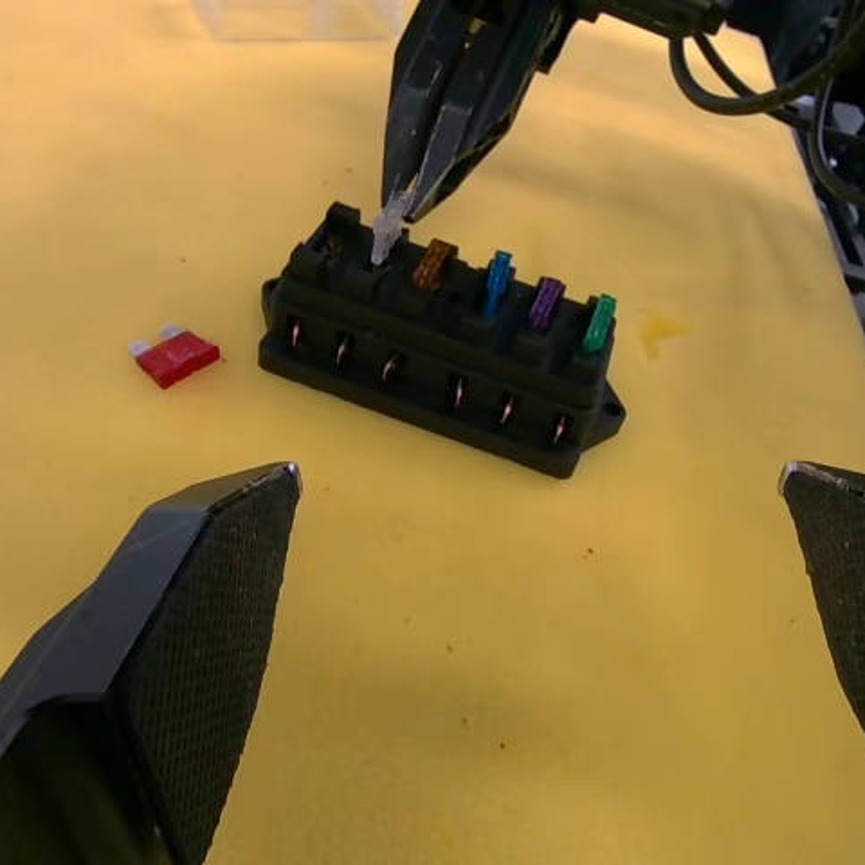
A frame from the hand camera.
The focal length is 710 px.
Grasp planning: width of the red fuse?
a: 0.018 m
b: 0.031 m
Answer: a
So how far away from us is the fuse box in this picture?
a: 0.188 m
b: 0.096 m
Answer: a
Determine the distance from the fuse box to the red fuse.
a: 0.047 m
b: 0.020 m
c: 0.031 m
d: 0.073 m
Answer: d
